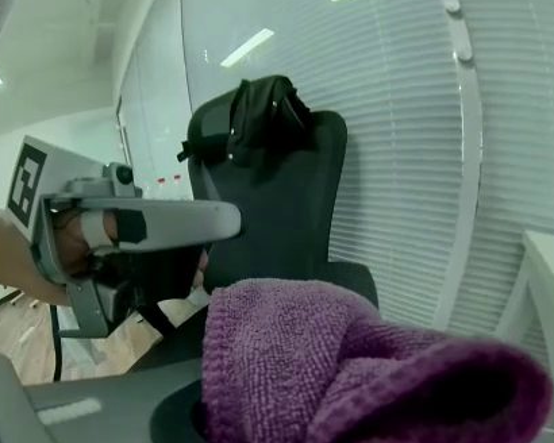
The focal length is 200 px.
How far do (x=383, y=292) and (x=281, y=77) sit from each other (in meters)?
0.661

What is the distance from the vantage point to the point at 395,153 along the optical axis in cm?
44.1

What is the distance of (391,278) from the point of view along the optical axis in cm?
52.7

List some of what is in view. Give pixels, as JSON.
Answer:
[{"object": "cloth", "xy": [347, 377]}]

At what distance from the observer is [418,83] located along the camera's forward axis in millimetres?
349

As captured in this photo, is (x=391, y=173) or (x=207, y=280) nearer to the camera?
(x=391, y=173)

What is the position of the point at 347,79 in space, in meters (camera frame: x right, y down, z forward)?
(0.178, -0.376, 0.463)

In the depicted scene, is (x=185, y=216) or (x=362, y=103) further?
(x=362, y=103)

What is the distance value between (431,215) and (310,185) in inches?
12.18

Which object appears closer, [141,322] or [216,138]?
[216,138]

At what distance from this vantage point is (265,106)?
45.3 cm

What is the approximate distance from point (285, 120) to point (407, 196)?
13.56 inches

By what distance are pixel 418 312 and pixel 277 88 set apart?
71.2cm

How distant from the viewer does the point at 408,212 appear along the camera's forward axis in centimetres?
45.4

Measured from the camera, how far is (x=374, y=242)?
1.776 feet

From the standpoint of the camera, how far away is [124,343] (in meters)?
1.120

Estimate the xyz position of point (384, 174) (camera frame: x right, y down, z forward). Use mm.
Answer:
(270, -124, 476)

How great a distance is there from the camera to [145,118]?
169.5 cm
